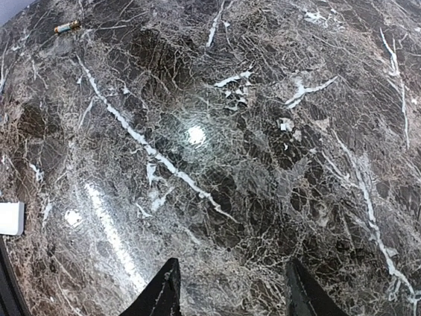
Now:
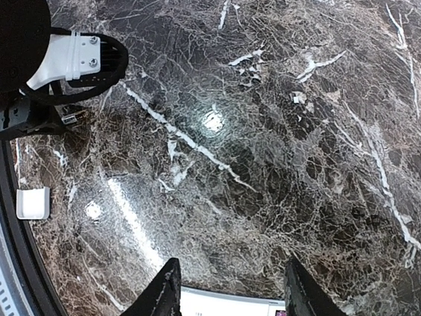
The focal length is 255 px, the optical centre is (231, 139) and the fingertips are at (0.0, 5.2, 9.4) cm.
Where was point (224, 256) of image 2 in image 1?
[202, 287]
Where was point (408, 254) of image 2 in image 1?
[392, 287]
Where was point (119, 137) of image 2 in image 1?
[97, 156]
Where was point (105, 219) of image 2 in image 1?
[80, 241]
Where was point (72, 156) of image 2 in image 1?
[48, 171]
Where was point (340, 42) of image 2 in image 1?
[332, 67]
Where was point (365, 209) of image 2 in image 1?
[350, 242]
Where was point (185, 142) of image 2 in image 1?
[165, 167]
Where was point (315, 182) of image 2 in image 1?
[299, 215]
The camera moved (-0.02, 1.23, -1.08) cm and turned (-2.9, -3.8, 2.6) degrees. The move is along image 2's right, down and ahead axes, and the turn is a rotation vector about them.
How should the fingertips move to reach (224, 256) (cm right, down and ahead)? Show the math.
Match in image 1: (202, 287)
Lens distortion: too large to triangulate
Depth ~ 19.9 cm
Right of the camera ~ -0.6 cm
Down from the camera ~ 9.7 cm
From the fingertips = (right, down, depth) - fingertips = (-0.6, 9.7, 19.9) - (0.0, 5.2, 9.4) = (-0.6, 4.5, 10.5) cm
Would the fingertips close on that exact spot? no
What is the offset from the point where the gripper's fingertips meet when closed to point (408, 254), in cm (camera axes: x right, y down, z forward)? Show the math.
Match in image 1: (392, 287)
Lens distortion: too large to triangulate
Depth ~ 17.8 cm
Right of the camera ~ 16.2 cm
Down from the camera ~ 10.4 cm
From the fingertips = (right, down, depth) - fingertips = (16.2, 10.4, 17.8) - (0.0, 5.2, 9.4) = (16.2, 5.2, 8.4) cm
Would the fingertips close on that exact spot? no
